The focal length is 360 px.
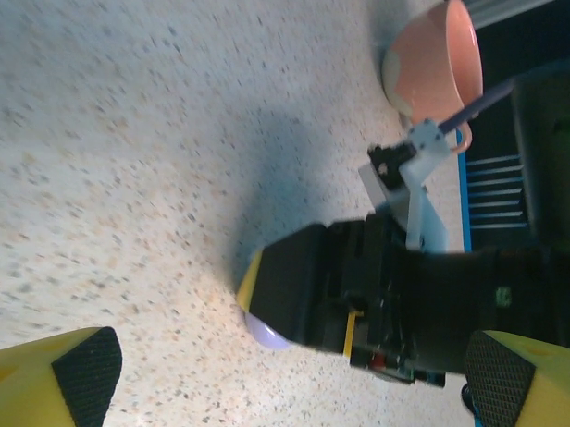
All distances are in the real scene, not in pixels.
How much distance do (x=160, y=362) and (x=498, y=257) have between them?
168 mm

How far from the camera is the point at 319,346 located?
0.158 metres

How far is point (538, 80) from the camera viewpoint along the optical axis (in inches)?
4.26

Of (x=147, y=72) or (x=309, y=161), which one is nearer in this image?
(x=147, y=72)

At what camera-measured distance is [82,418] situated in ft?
0.267

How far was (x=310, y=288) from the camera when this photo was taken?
0.557 feet

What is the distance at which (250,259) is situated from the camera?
23.3cm

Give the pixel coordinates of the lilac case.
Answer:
(266, 333)

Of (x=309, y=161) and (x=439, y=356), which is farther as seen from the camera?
(x=309, y=161)

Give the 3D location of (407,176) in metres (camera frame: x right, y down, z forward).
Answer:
(0.068, -0.021, 0.199)

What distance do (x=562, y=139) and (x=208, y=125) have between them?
172mm

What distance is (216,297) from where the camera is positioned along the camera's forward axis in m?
0.212

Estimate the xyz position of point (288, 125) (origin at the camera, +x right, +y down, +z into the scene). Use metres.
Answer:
(0.002, -0.066, 0.271)

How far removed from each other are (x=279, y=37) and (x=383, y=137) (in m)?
0.165

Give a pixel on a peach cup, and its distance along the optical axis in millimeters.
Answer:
[435, 64], 330 millimeters

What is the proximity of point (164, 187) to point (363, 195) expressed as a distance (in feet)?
0.675

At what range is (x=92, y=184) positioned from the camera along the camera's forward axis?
0.544 feet

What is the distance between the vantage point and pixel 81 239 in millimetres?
161

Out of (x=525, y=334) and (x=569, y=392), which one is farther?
(x=525, y=334)
